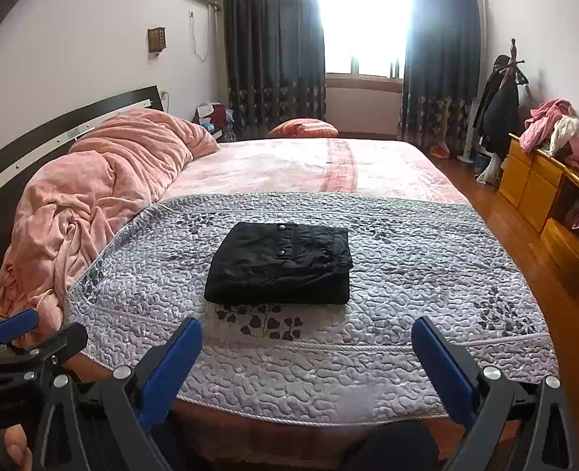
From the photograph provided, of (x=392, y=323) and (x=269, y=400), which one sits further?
(x=392, y=323)

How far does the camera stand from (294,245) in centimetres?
60.5

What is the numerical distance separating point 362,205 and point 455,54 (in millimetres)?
3320

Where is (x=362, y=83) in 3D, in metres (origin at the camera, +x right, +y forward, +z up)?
(0.915, 2.842, 2.028)

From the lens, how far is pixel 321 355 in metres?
0.458

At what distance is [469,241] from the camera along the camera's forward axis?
68.9 centimetres

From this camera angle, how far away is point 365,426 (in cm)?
33.7

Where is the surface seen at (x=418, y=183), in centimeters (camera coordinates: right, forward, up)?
(59.3, 106.3, 25.0)

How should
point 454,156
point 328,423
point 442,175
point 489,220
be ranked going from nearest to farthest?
1. point 328,423
2. point 442,175
3. point 489,220
4. point 454,156

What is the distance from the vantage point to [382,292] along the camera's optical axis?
1.852ft

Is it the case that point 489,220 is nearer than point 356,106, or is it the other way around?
point 489,220

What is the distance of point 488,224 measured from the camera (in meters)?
1.620

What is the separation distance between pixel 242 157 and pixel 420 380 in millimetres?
1421

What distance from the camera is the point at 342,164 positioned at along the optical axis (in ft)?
4.173

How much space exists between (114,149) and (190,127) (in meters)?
0.684

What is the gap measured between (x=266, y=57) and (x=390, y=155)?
2441mm

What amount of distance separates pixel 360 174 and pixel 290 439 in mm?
1083

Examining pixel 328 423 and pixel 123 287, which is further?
pixel 123 287

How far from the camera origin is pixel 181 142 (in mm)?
1311

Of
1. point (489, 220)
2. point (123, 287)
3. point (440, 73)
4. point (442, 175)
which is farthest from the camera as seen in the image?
point (440, 73)

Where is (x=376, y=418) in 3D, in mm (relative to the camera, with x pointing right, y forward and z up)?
(146, 341, -317)

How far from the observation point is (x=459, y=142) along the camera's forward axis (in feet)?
9.456

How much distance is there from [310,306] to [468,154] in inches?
142.65
